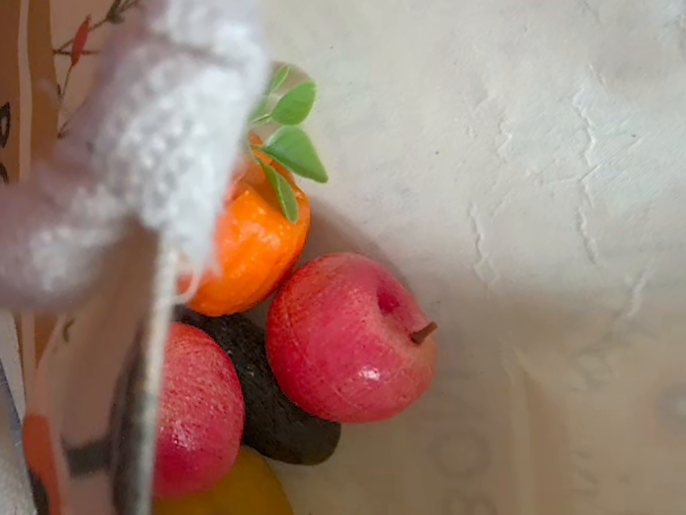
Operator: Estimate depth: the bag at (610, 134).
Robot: Somewhere near 292 millimeters.
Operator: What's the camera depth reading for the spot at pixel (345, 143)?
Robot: Approximately 290 millimeters.
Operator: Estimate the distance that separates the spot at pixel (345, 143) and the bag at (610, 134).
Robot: Close to 92 millimeters.
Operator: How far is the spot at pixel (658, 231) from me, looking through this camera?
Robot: Its depth is about 300 millimeters.
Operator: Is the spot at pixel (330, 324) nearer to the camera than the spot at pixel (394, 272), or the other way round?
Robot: Should be the spot at pixel (330, 324).
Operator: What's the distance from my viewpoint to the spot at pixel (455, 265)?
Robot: It's 304 millimeters away.
